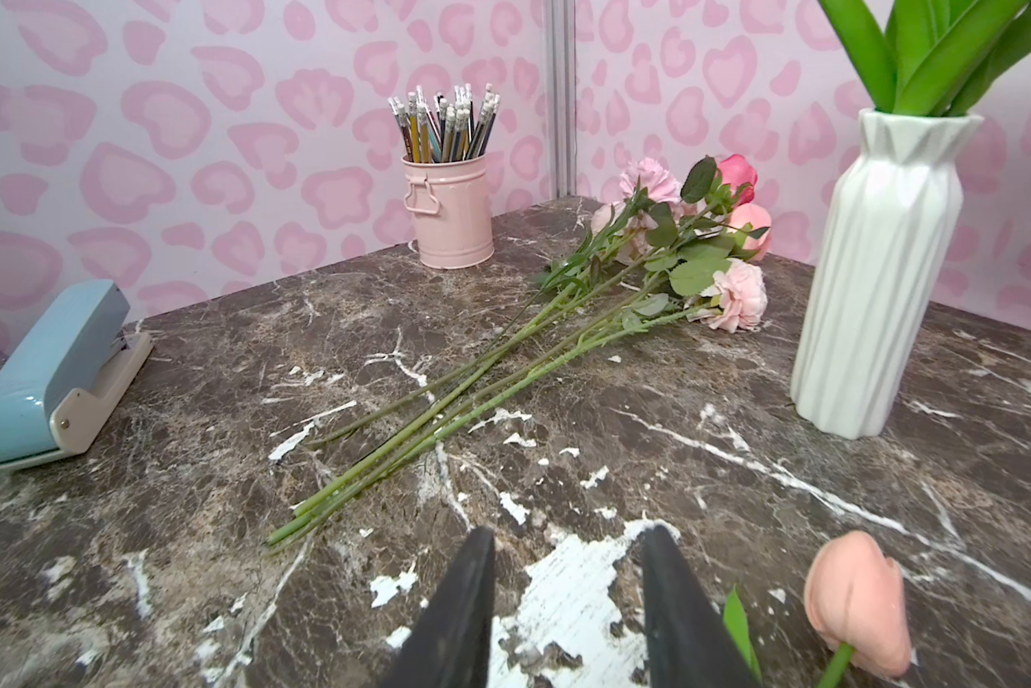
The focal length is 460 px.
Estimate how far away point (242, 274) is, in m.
0.57
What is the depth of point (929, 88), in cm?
21.7
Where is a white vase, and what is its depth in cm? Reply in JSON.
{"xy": [895, 206], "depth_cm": 23.4}
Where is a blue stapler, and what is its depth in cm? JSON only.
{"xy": [45, 405], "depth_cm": 28.1}
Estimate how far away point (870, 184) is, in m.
0.24
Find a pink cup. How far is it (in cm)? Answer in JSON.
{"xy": [447, 199], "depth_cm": 50.3}
